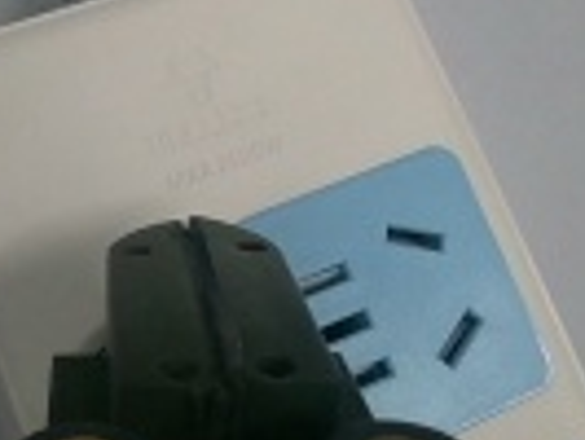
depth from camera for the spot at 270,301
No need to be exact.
0.09 meters

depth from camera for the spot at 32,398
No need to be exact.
0.11 meters

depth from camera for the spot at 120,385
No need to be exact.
0.07 meters

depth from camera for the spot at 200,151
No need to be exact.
0.12 meters

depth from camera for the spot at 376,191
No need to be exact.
0.13 meters

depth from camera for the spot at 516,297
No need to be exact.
0.13 meters

